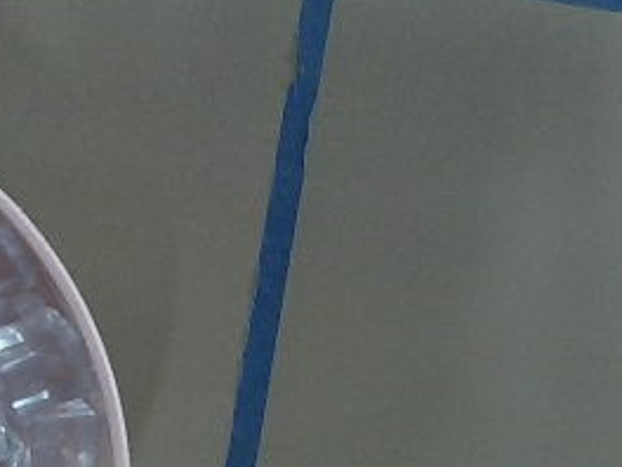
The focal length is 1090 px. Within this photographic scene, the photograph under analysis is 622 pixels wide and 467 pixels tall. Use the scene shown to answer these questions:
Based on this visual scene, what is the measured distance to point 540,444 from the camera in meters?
0.360

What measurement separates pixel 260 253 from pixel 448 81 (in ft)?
0.272

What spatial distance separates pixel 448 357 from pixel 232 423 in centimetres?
7.4

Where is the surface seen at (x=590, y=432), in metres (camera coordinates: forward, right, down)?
(0.362, 0.090, 0.065)

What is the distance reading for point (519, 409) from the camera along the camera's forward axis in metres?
0.360

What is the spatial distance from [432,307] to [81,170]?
0.122 meters

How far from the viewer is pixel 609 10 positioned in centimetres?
36.2

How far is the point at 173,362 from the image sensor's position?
351mm

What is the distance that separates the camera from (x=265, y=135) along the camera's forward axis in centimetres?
35.3

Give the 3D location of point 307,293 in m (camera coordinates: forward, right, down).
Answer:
(0.354, -0.001, 0.020)

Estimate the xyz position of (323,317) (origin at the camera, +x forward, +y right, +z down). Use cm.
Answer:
(35.5, 0.4, 2.7)

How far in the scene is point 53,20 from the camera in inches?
13.71

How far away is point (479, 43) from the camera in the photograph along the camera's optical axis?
14.13 inches

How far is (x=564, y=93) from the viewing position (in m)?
0.361

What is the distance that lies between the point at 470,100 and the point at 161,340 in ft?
0.417

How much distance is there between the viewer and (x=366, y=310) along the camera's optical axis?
0.356 m

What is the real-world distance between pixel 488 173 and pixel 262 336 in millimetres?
91

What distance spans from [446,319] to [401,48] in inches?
3.52
